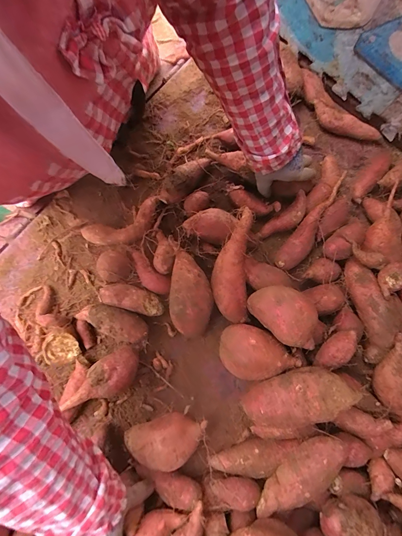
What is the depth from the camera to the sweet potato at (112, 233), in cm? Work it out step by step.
Edge pixels: (81, 235), (159, 199)
Actual size parallel to the image plane ≈ 16.2 cm
Size in the image = √((159 - 81)² + (235 - 199)²) = 86 px
Focal length ≈ 290 px
Distance = focal length × actual size / size in the image = 290 × 16.2 / 86 = 54.6 cm
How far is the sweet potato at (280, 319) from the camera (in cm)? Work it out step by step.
Edge pixels: (254, 292), (313, 348)
Actual size parallel to the image plane ≈ 13.7 cm
Size in the image = √((313 - 254)² + (348 - 292)²) = 81 px
Distance = focal length × actual size / size in the image = 290 × 13.7 / 81 = 49.0 cm
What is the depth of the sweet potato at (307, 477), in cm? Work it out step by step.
Edge pixels: (258, 518), (338, 439)
Actual size parallel to the image plane ≈ 17.6 cm
Size in the image = √((338 - 258)² + (518 - 439)²) = 112 px
Distance = focal length × actual size / size in the image = 290 × 17.6 / 112 = 45.6 cm
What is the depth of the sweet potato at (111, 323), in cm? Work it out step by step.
Edge pixels: (76, 314), (146, 338)
Actual size parallel to the image plane ≈ 13.1 cm
Size in the image = √((146 - 76)² + (338 - 314)²) = 74 px
Distance = focal length × actual size / size in the image = 290 × 13.1 / 74 = 51.3 cm
